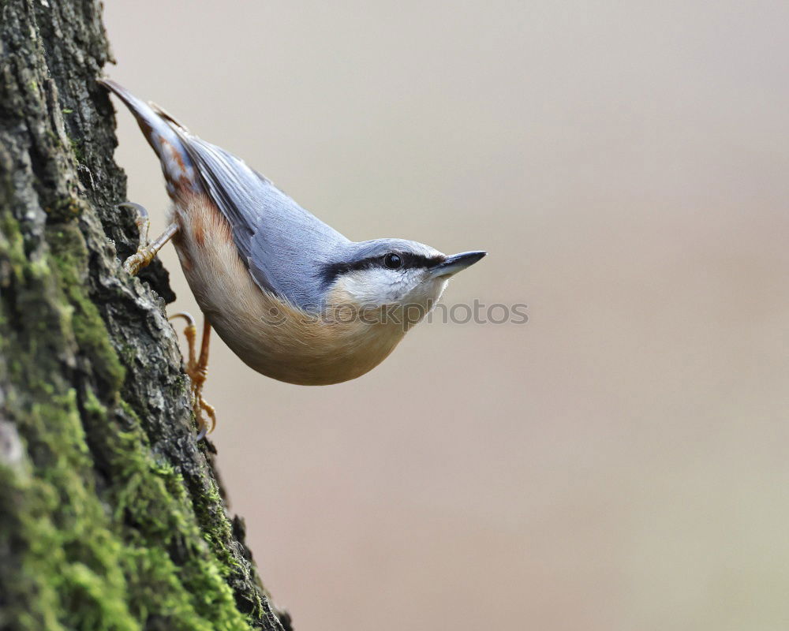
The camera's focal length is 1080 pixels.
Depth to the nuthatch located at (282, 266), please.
About 32.5 centimeters.
